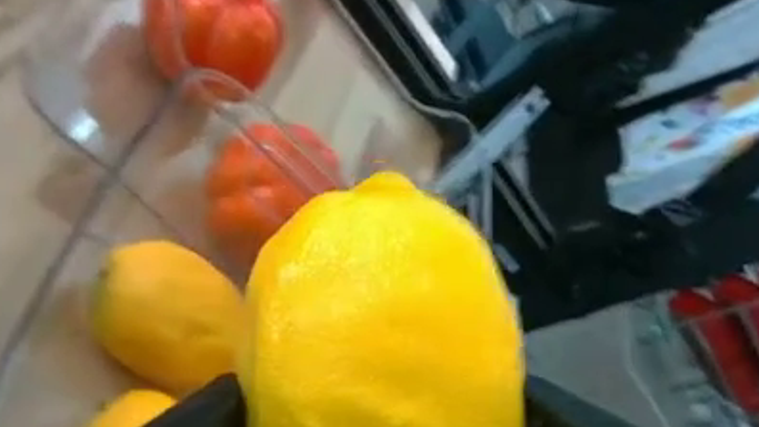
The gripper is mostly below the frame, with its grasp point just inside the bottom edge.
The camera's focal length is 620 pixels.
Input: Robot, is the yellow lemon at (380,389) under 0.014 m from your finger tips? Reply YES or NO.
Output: NO
